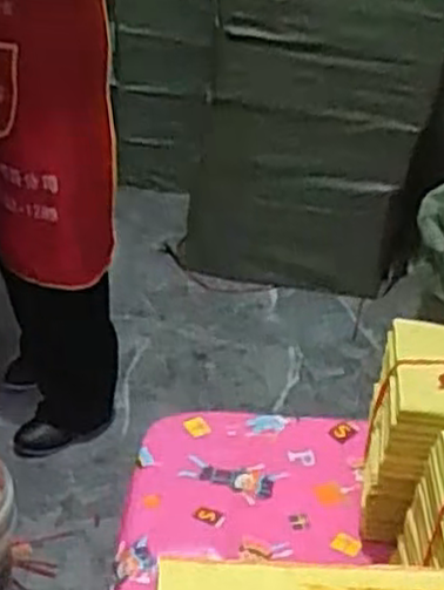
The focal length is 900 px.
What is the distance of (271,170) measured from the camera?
222.8cm

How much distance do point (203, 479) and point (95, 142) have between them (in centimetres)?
92.1

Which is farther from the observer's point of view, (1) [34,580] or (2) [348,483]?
(1) [34,580]

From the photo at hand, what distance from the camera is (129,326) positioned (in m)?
2.193

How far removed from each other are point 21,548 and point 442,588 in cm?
139.7

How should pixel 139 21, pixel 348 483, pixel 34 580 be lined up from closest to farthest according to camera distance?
pixel 348 483
pixel 34 580
pixel 139 21

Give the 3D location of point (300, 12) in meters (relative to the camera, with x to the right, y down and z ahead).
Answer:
(0.170, -0.602, 2.038)

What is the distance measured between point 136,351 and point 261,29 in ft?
2.543

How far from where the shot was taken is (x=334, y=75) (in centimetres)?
210.3

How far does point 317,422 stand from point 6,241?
104.3 centimetres

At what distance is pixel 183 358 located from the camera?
211.9cm

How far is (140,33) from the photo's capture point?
8.476 feet

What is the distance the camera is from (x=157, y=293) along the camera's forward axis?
91.93 inches

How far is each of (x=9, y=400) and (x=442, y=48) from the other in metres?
1.186

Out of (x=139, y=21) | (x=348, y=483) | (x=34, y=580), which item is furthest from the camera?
(x=139, y=21)

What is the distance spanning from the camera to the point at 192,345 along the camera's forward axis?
84.71 inches

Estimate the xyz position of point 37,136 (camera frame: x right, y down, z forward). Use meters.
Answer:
(-0.310, -0.261, 1.575)

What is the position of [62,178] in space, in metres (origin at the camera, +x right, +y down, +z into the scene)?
(-0.266, -0.191, 1.563)

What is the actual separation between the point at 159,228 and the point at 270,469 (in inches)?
76.17

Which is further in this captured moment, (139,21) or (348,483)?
(139,21)

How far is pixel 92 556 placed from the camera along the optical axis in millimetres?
1564

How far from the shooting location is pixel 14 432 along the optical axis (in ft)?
6.188
